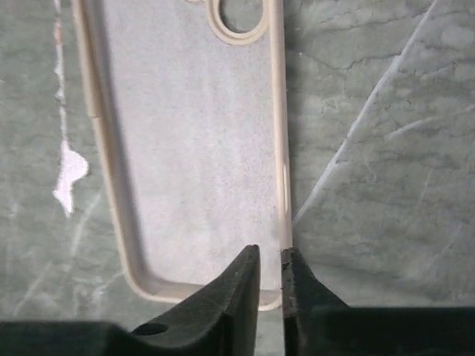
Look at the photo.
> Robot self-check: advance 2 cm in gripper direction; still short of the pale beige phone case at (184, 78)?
Yes.
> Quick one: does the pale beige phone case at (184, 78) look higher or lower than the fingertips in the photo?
The pale beige phone case at (184, 78) is higher in the photo.
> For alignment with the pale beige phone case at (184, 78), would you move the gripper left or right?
For the pale beige phone case at (184, 78), it's left.
